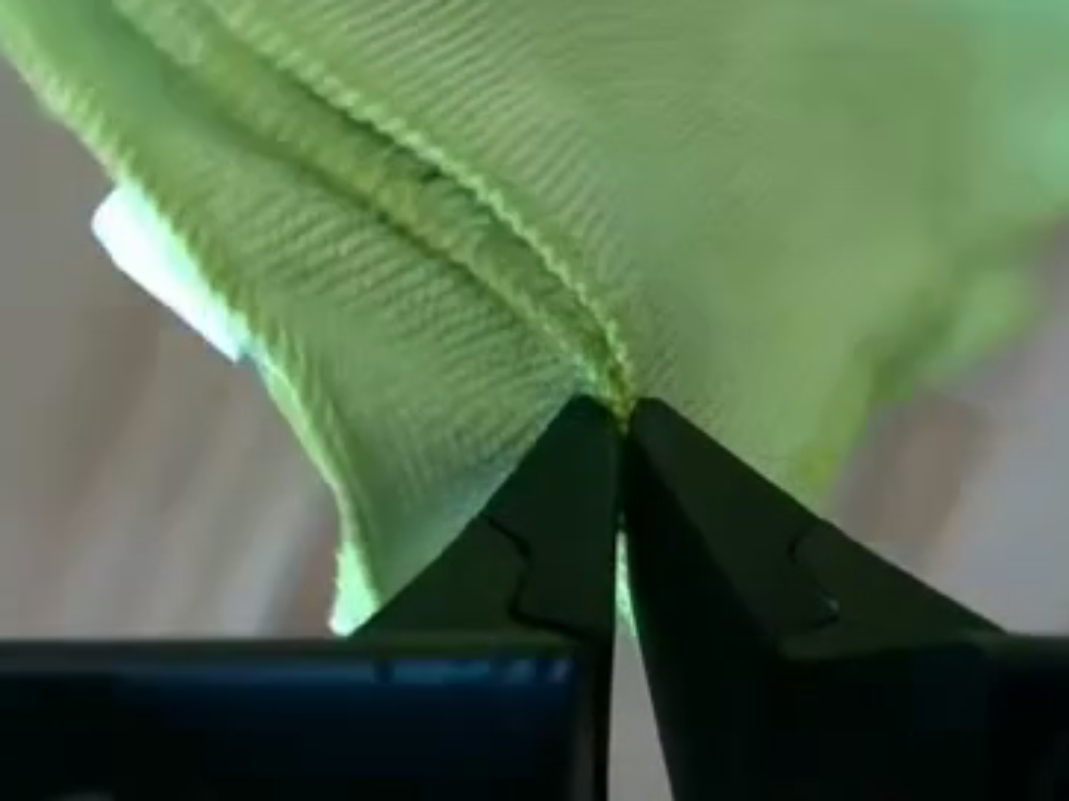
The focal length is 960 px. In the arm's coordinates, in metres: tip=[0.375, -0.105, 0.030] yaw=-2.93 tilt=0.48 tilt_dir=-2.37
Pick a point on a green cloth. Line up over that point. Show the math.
Green cloth: at (605, 60)
Going straight down, the gripper lands at: (509, 383)
Error right in the image ~ 0.012 m
Error up in the image ~ 0.047 m
Image right, in the arm's axes = (cos(yaw), sin(yaw)) = (cos(-2.93), sin(-2.93)) = (-0.978, -0.210)
Image up, in the arm's axes = (-sin(yaw), cos(yaw)) = (0.210, -0.978)
Move = error right * image right + error up * image up = 0.012 * (-0.978, -0.210) + 0.047 * (0.210, -0.978) = (-0.002, -0.048) m
Target = tip + move = (0.375, -0.105) + (-0.002, -0.048) = (0.373, -0.153) m
Length of the move = sqrt((-0.002)**2 + (-0.048)**2) = 0.048 m
Lined up already (within 0.02 m)? 0.048 >= 0.02, so no
